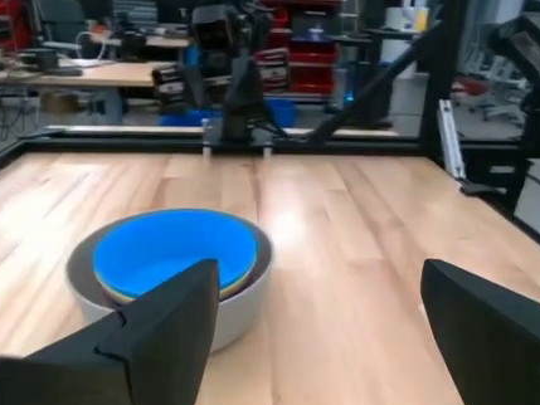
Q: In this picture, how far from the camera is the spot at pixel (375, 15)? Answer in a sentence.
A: The depth is 3.601 meters.
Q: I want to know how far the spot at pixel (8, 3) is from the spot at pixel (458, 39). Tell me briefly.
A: ~3.827 meters
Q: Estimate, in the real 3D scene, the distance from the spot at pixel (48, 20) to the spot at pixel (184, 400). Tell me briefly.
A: 4.039 meters or so.
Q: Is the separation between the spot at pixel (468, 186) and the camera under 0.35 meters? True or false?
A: False
